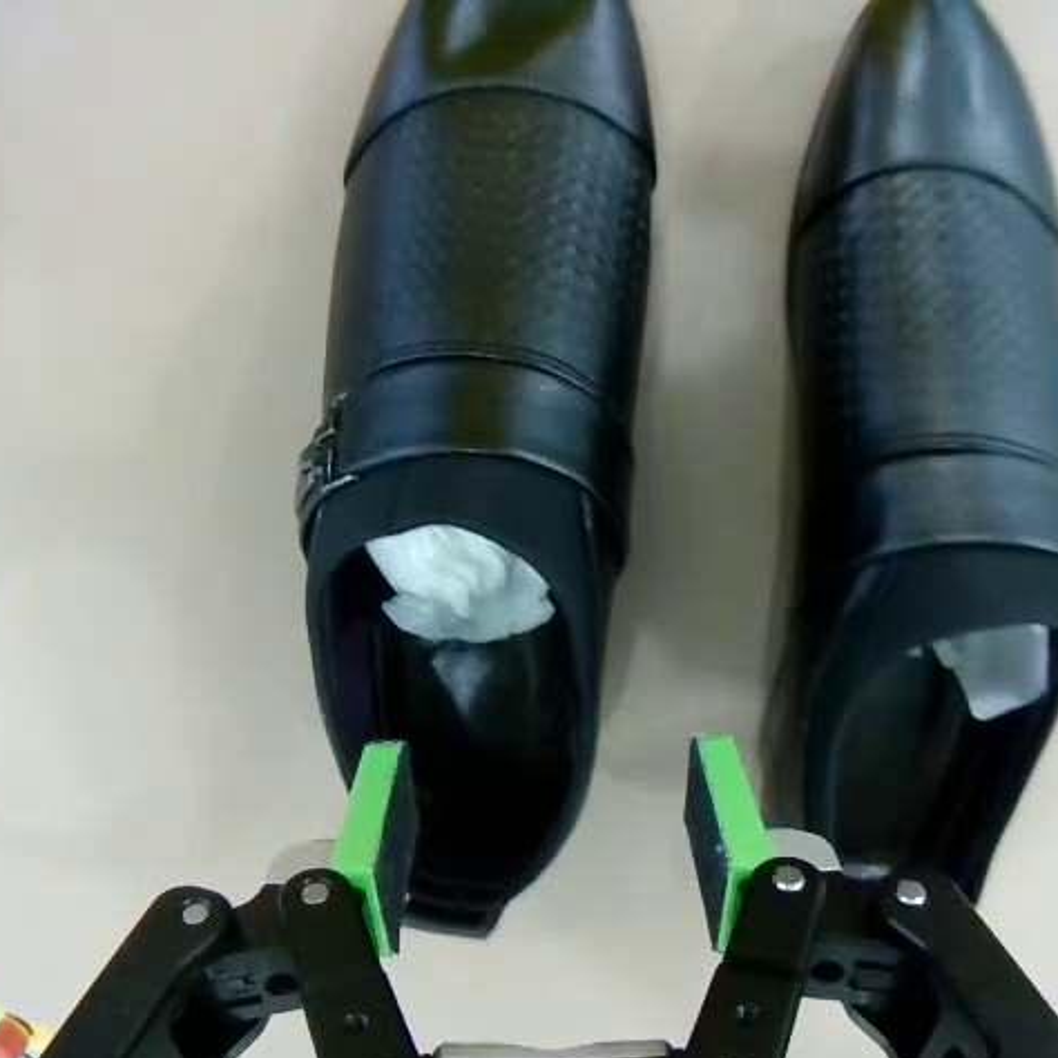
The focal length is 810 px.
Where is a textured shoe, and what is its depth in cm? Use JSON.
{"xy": [467, 463], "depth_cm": 15.8}
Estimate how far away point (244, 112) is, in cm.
21.8
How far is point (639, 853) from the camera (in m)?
0.287
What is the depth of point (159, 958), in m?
0.083
